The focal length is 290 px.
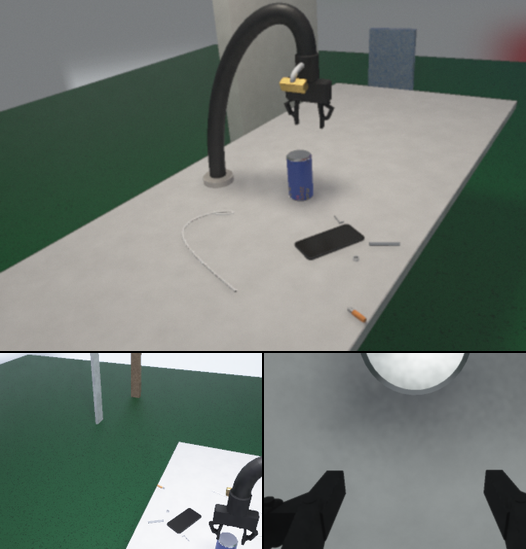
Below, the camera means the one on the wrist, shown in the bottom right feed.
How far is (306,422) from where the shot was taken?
312 millimetres

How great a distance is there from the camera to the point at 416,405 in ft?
0.979

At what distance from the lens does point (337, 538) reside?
373 millimetres

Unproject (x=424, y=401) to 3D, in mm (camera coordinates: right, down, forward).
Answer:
(31, -52, 296)

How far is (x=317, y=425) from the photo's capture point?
313 millimetres

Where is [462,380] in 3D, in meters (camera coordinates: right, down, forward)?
(0.069, -0.071, 0.285)

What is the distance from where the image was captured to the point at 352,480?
33.8 centimetres

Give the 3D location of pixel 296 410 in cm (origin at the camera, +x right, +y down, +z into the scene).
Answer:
(-10.2, -4.2, 30.7)

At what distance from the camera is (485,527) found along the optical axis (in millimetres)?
358

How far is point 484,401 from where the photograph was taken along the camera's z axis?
0.293 meters

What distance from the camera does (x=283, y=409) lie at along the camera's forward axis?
12.09 inches

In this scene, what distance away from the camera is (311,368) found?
0.288m
